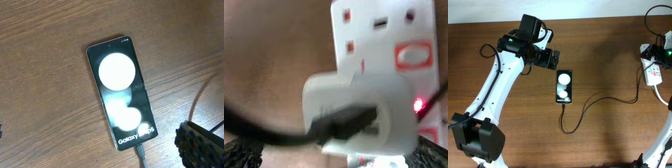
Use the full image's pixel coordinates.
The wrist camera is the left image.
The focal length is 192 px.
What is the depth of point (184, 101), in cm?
31.1
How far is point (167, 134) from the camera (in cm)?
30.7
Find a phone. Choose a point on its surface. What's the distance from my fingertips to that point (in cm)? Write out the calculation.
Where the fingertips would meet: at (91, 130), depth ~ 9.5 cm
Phone: at (122, 92), depth ~ 28.9 cm
Forward = object depth - fingertip depth = 28.9 - 9.5 = 19.4 cm
Right of the fingertips ~ 4.5 cm
Down from the fingertips ~ 1.2 cm
Straight-line distance = sqrt(forward**2 + right**2 + down**2) = sqrt(19.4**2 + 4.5**2 + 1.2**2) = 20.0 cm
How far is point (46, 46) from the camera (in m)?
0.278
